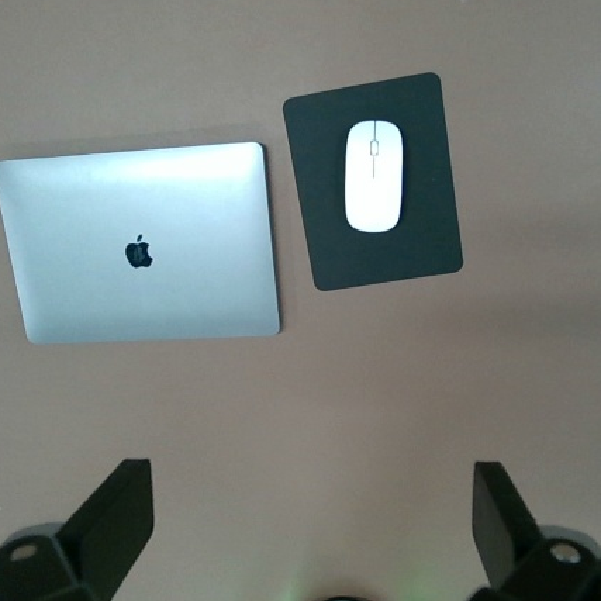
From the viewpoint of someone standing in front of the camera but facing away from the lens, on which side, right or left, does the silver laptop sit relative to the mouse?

left

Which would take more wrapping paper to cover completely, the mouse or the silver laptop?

the silver laptop

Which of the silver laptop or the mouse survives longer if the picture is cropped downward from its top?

the silver laptop

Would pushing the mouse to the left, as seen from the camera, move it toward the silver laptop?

yes

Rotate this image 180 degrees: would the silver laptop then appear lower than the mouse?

no

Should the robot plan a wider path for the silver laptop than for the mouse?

yes

